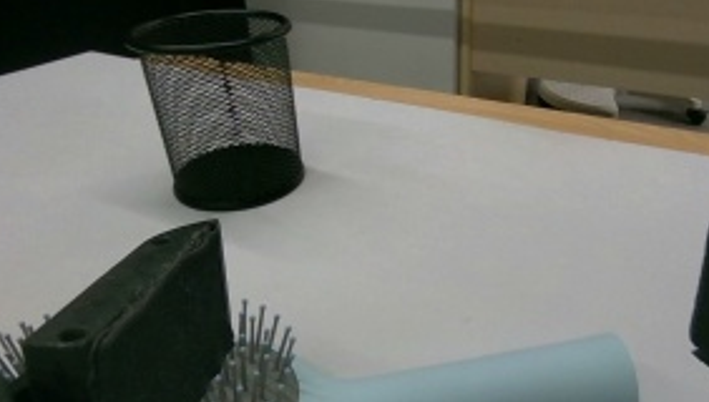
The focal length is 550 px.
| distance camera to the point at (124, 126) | 467 mm |
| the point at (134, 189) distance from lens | 366 mm |
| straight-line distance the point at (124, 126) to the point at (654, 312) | 414 mm |
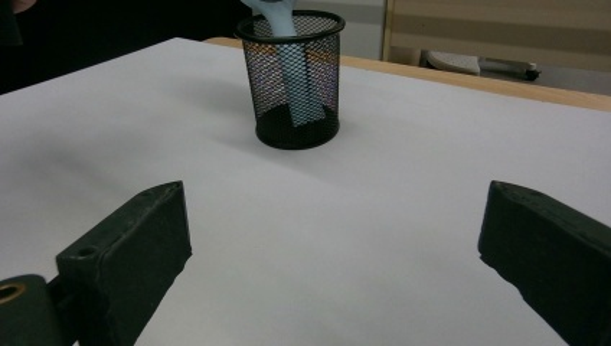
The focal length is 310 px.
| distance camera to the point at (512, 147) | 270 mm |
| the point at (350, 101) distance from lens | 356 mm |
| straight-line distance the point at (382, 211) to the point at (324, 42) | 132 mm |
